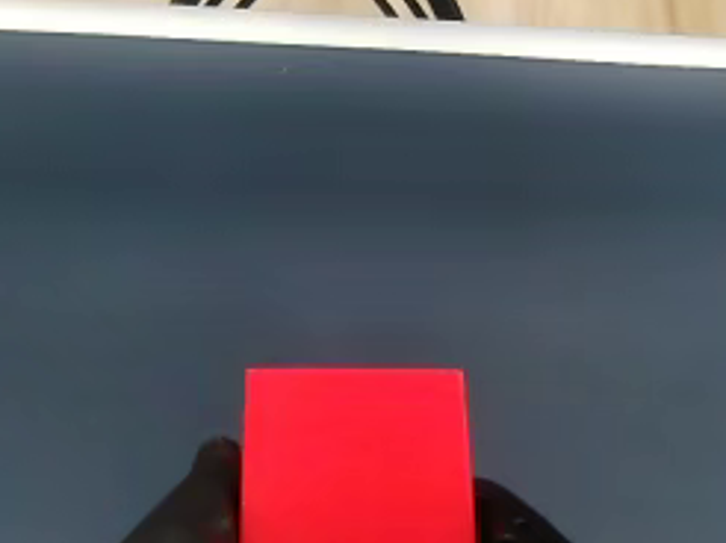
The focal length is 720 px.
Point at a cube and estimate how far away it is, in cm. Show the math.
Pixel: (355, 494)
Opposite edges: (240, 492), (473, 492)
Apparent size = 473 − 240 = 233 px
Real size ≈ 3.7 cm
Distance = focal length × real size / apparent size = 720 × 3.7 / 233 = 11.4 cm
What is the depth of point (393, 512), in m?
0.114
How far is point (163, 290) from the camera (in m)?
0.164
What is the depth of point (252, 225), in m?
0.168
